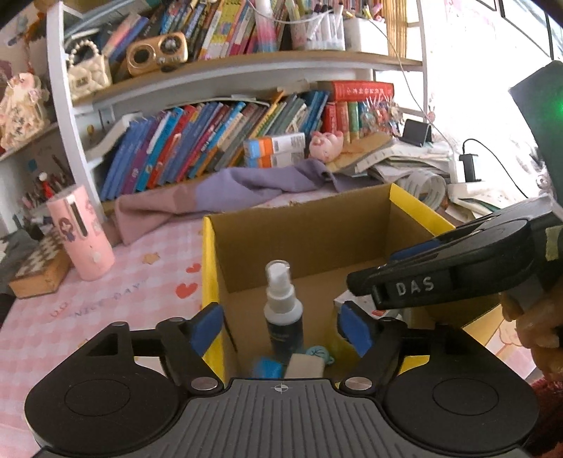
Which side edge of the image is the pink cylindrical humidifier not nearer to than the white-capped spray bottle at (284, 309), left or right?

Right

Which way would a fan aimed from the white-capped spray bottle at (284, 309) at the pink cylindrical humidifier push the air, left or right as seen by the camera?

Left

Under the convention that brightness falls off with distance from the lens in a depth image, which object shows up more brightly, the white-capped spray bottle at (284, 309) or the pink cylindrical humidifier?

The white-capped spray bottle

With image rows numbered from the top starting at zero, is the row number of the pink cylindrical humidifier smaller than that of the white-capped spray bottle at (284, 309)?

Yes

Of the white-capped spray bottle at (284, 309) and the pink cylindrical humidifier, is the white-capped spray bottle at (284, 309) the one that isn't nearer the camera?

No

